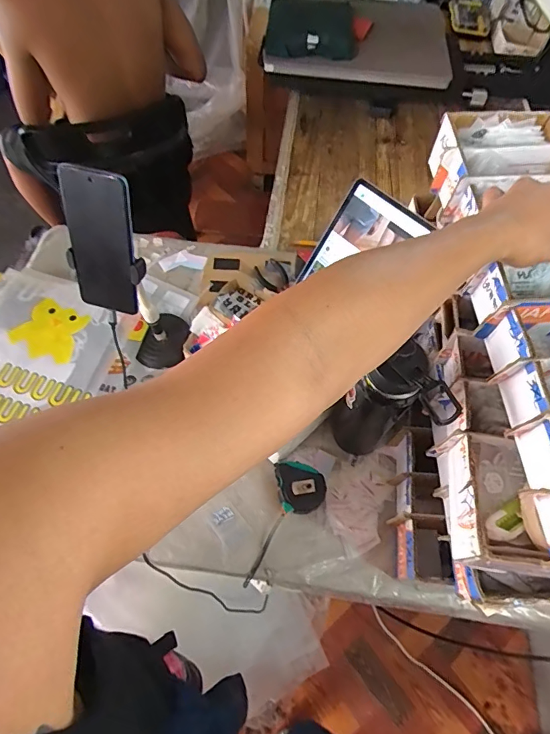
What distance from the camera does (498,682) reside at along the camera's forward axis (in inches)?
47.77

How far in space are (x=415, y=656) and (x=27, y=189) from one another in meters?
2.093

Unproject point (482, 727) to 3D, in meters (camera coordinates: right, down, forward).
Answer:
(0.554, 0.965, 1.167)

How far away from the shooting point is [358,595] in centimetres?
62.0

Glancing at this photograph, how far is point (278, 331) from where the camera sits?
0.273m

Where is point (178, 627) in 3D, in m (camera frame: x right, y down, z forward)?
(-0.196, 0.530, 0.889)

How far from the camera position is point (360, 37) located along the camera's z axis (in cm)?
115.4

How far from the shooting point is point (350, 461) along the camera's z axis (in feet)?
2.305

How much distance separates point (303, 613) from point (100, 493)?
34.01 inches

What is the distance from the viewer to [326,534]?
64.8 centimetres

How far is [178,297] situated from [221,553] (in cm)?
47.9

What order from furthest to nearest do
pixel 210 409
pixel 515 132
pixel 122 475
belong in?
pixel 515 132 → pixel 210 409 → pixel 122 475

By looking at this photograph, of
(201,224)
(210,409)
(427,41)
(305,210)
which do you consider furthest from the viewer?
(201,224)

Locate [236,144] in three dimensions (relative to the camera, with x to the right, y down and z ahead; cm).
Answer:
(-21.8, -125.5, 246.5)

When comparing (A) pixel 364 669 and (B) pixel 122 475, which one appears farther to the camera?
(A) pixel 364 669

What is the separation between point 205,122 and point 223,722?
2.459m

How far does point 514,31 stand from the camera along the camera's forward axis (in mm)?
1431

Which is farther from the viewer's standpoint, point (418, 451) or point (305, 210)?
point (305, 210)

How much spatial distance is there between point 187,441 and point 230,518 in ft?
1.550

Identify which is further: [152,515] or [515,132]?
[515,132]

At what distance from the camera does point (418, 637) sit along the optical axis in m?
1.259

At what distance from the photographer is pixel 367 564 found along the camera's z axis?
2.066ft

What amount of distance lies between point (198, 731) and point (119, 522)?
40.1 cm
